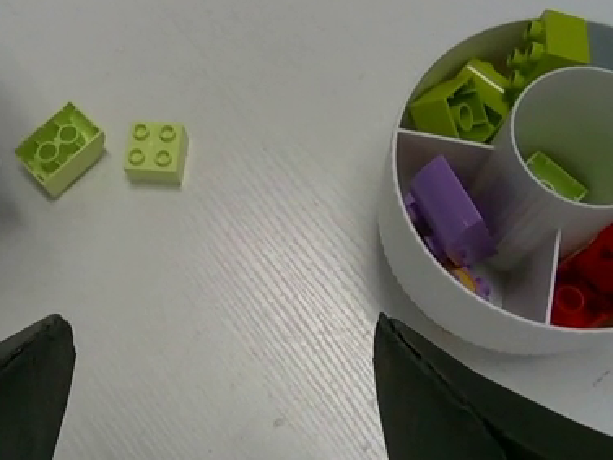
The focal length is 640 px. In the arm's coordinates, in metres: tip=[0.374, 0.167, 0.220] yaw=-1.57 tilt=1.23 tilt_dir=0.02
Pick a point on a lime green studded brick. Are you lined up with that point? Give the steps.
Lime green studded brick: pixel (62, 150)
Going straight down, the gripper lands at: (261, 419)
Error right in the picture ≈ -0.118 m
Error up in the picture ≈ 0.155 m
Picture right, in the arm's axes = (cos(yaw), sin(yaw)) = (cos(-1.57), sin(-1.57)) = (0.001, -1.000)
Picture up, in the arm's axes = (-sin(yaw), cos(yaw)) = (1.000, 0.001)
Move = error right * picture right + error up * picture up = -0.118 * (0.001, -1.000) + 0.155 * (1.000, 0.001) = (0.155, 0.118) m
New position = tip + move = (0.374, 0.167) + (0.155, 0.118) = (0.529, 0.285) m
Length of the move = sqrt(0.155^2 + 0.118^2) = 0.195 m
Lined up (within 0.02 m)? 0.195 >= 0.02, so no
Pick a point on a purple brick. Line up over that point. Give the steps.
Purple brick: pixel (446, 207)
Going straight down, the gripper lands at: (261, 419)
Error right in the picture ≈ 0.078 m
Error up in the picture ≈ 0.070 m
Picture right, in the arm's axes = (cos(yaw), sin(yaw)) = (cos(-1.57), sin(-1.57)) = (0.001, -1.000)
Picture up, in the arm's axes = (-sin(yaw), cos(yaw)) = (1.000, 0.001)
Move = error right * picture right + error up * picture up = 0.078 * (0.001, -1.000) + 0.070 * (1.000, 0.001) = (0.070, -0.078) m
New position = tip + move = (0.374, 0.167) + (0.070, -0.078) = (0.444, 0.089) m
Length of the move = sqrt(0.070^2 + (-0.078)^2) = 0.105 m
Lined up already (within 0.02 m)? 0.105 >= 0.02, so no
